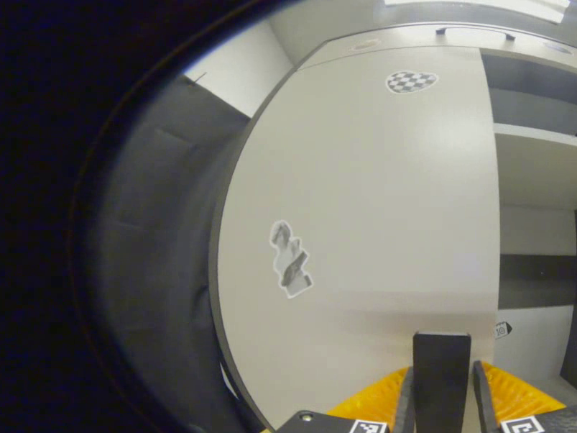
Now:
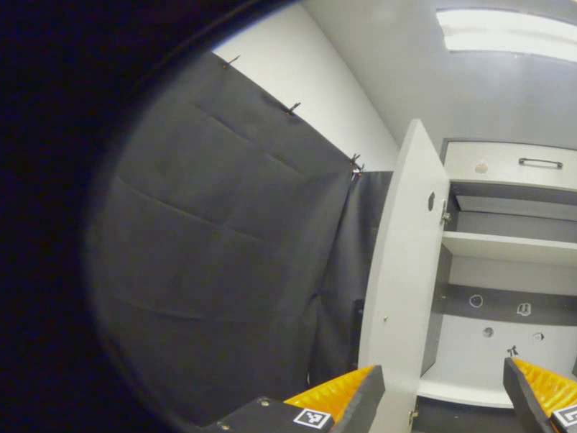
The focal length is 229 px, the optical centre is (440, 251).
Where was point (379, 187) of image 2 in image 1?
hidden
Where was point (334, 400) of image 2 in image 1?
on the gripper
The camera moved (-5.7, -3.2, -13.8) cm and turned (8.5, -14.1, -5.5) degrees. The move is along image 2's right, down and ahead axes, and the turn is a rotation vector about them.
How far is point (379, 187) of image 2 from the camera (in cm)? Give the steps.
In image 1: hidden, so can't triangulate
Depth: about 50.9 cm
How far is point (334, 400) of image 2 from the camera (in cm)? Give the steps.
In image 1: it moves with the camera, so can't triangulate
Depth: about 8.1 cm
